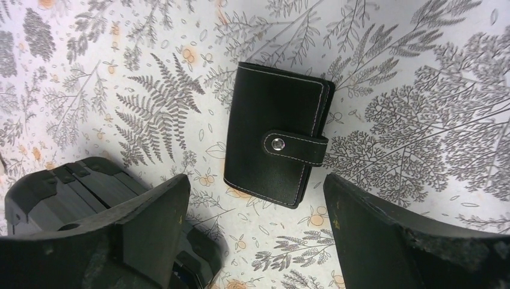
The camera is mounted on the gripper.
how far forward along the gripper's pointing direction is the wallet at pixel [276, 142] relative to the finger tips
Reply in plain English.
Around 1.8 inches to go.

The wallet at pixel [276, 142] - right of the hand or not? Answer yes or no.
yes

